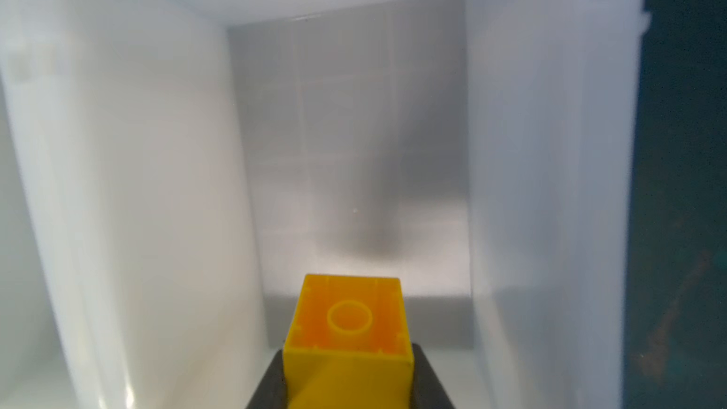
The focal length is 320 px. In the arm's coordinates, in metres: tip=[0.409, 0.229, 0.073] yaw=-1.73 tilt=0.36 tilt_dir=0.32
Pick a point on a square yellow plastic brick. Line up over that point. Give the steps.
Square yellow plastic brick: at (348, 393)
Going straight down, the gripper lands at: (334, 369)
Offset right in the picture ≈ 0.006 m
Offset up in the picture ≈ 0.006 m (measured in the arm's xy plane; from this camera angle, the point appears below the landing spot)
Picture right, in the arm's axes = (cos(yaw), sin(yaw)) = (cos(-1.73), sin(-1.73)) = (-0.159, -0.987)
Picture up, in the arm's axes = (-sin(yaw), cos(yaw)) = (0.987, -0.159)
Move = offset right · picture right + offset up · picture up = 0.006 · (-0.159, -0.987) + 0.006 · (0.987, -0.159) = (0.005, -0.007) m
Goal = tip + move = (0.409, 0.229) + (0.005, -0.007) = (0.414, 0.222) m
Distance to move = √(0.005² + (-0.007)²) = 0.009 m
Lined up already (within 0.02 m)? 0.009 < 0.02, so yes
